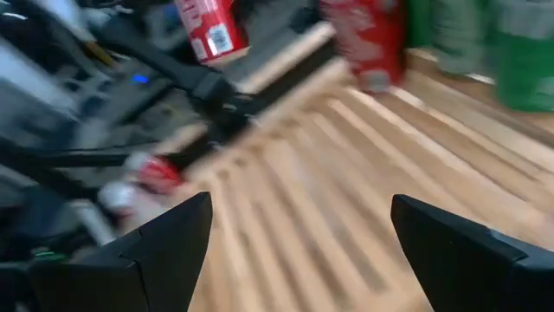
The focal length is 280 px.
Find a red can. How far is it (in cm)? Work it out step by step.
Location: (218, 38)
Edge pixels: (188, 36), (234, 18)
Apparent span = √((234 − 188)² + (36 − 18)²) = 49 px
Real span ≈ 5.4 cm
Distance = focal length × real span ÷ apparent span = 280 × 5.4 ÷ 49 = 30.9 cm
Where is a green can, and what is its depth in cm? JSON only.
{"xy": [524, 77], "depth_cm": 19.1}
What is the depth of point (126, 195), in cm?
54.3
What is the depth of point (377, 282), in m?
0.198
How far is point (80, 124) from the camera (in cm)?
275.4
